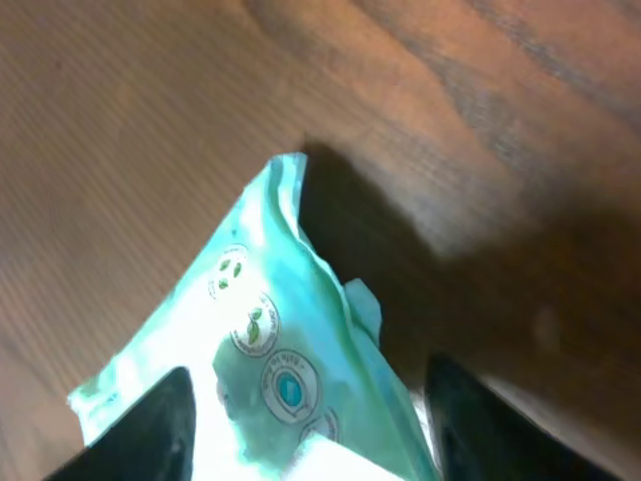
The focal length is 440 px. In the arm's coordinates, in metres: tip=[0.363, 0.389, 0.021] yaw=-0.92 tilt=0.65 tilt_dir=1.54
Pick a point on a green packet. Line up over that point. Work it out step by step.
Green packet: pixel (269, 329)
Where the gripper would land: (298, 397)
Error right in the image ≈ -0.004 m
Error up in the image ≈ 0.016 m
Image right, in the arm's axes = (cos(yaw), sin(yaw)) = (cos(-0.92), sin(-0.92)) = (0.606, -0.796)
Image up, in the arm's axes = (-sin(yaw), cos(yaw)) = (0.796, 0.606)
Move = error right * image right + error up * image up = -0.004 * (0.606, -0.796) + 0.016 * (0.796, 0.606) = (0.010, 0.013) m
New position = tip + move = (0.363, 0.389) + (0.010, 0.013) = (0.373, 0.402) m
Distance to move = sqrt(0.010^2 + 0.013^2) = 0.016 m
Lined up before moving (within 0.02 m)? 0.016 < 0.02, so yes
